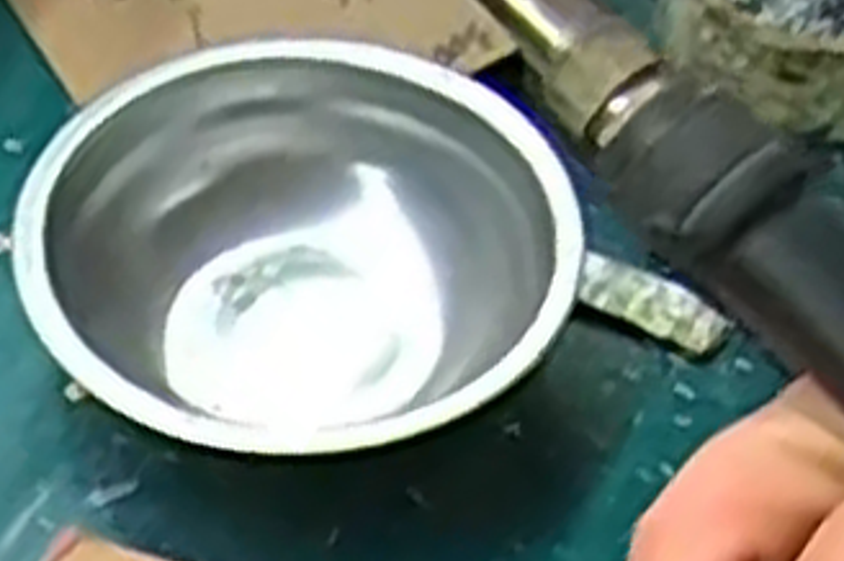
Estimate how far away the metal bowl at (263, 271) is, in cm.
43.4
